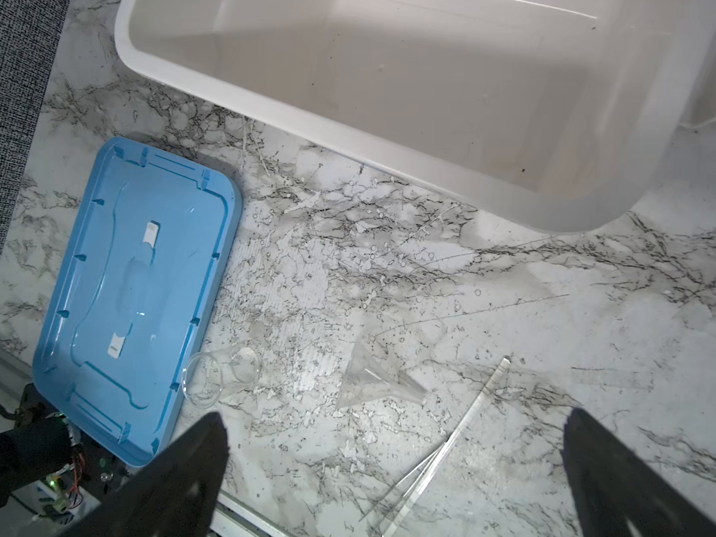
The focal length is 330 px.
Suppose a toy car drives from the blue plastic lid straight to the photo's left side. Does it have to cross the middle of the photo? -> No
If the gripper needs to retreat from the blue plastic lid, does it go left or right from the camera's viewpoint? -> Right
